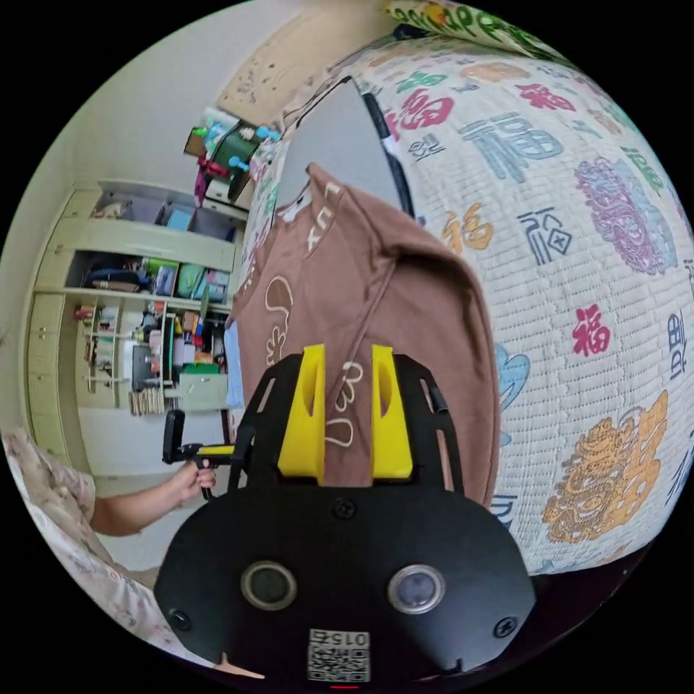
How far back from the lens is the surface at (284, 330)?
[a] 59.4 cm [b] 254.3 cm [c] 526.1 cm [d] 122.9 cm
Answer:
[a]
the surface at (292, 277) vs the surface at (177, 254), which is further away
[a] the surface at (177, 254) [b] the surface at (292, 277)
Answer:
[a]
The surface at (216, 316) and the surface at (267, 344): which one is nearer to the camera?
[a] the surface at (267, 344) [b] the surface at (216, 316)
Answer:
[a]
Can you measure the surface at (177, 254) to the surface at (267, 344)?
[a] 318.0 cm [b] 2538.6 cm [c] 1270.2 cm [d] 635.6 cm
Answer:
[a]
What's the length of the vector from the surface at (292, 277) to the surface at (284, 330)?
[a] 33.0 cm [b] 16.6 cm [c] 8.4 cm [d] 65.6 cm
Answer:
[b]
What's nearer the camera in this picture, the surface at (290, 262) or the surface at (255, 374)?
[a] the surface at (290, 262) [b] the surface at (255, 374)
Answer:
[a]
